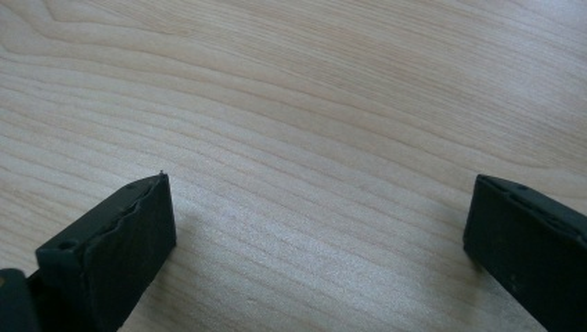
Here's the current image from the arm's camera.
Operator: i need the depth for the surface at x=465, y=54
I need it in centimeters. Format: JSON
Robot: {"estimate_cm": 13.3}
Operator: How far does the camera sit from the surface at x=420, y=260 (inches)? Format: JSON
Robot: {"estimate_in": 3.7}
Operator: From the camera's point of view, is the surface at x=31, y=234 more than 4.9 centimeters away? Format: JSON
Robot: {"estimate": true}
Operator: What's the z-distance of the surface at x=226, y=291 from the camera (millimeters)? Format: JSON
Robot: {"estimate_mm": 92}
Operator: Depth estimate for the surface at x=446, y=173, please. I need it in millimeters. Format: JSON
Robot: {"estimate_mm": 107}
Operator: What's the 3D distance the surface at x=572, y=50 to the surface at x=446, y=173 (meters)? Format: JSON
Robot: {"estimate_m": 0.092}
